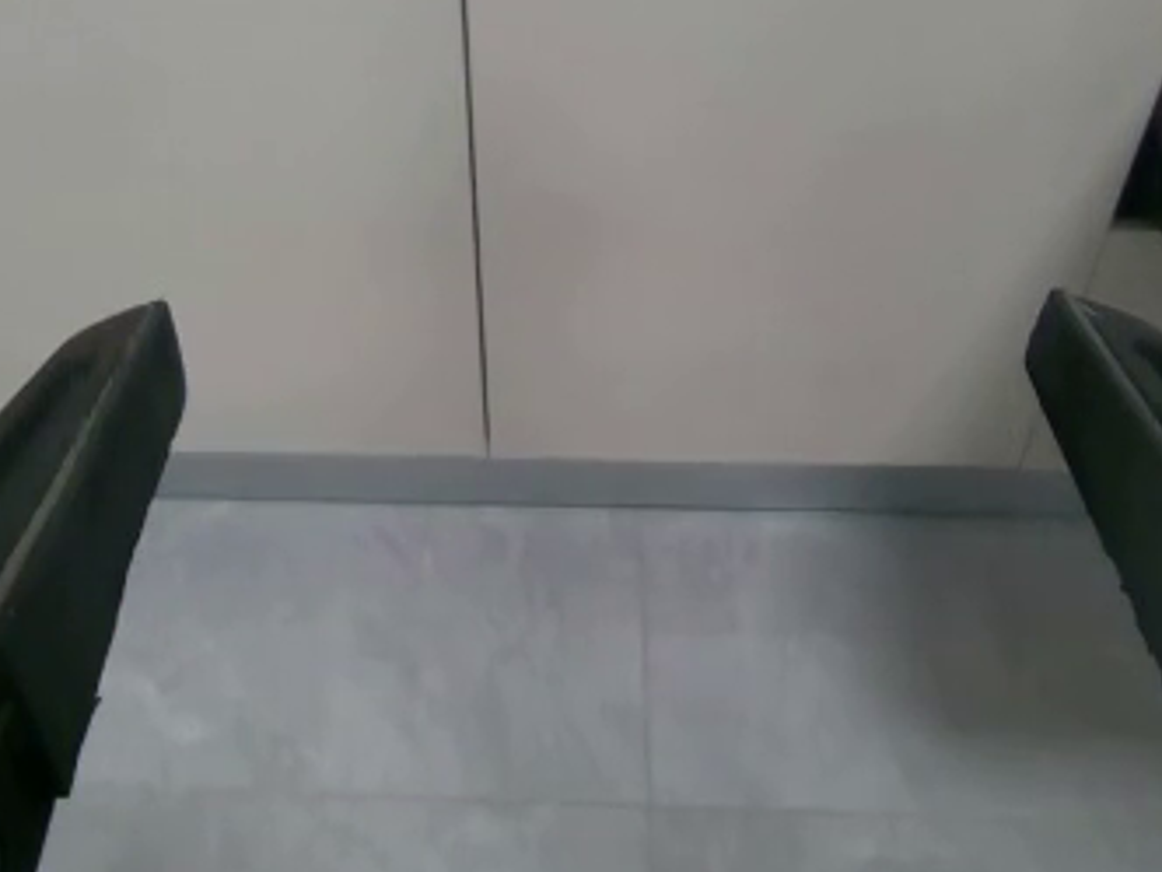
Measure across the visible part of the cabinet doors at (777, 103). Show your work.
Real size ≈ 36.8 cm
Endpoints: (474, 103), (1149, 103)
Size in the image = 1149 - 474 = 675 px
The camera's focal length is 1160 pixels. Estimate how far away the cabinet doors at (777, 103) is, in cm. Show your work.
Depth = focal length * real size / size in the image = 1160 * 36.8 / 675 = 63.2 cm
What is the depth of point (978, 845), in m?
0.734
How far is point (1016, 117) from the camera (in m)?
0.631
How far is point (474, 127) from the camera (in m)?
0.650
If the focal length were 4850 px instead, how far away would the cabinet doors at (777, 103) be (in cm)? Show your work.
Depth = focal length * real size / size in the image = 4850 * 36.8 / 675 = 264.4 cm
